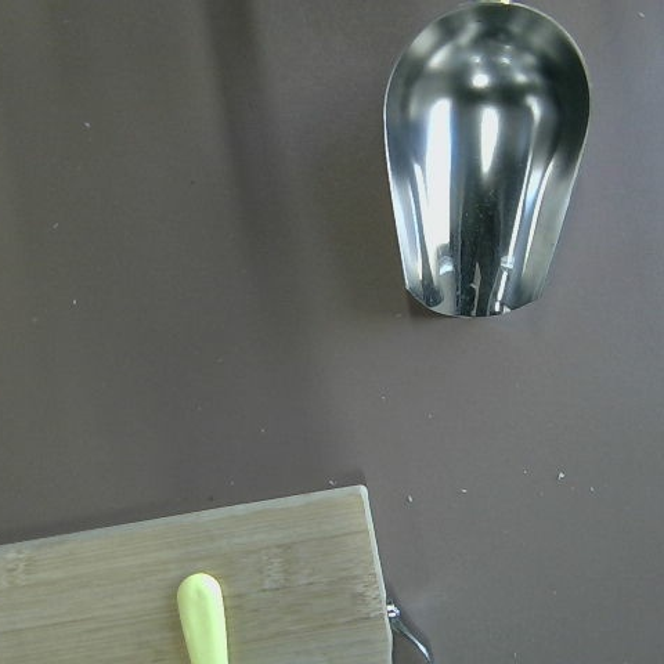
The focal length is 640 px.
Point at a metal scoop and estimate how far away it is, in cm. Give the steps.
Pixel: (487, 90)
Opposite edges: (388, 159), (580, 159)
Size in the image = 580 - 388 = 192 px
Physical size ~ 9.2 cm
Depth = focal length * physical size / size in the image = 640 * 9.2 / 192 = 30.7 cm
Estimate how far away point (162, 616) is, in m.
0.33
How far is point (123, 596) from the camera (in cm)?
33.0
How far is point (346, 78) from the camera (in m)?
0.34
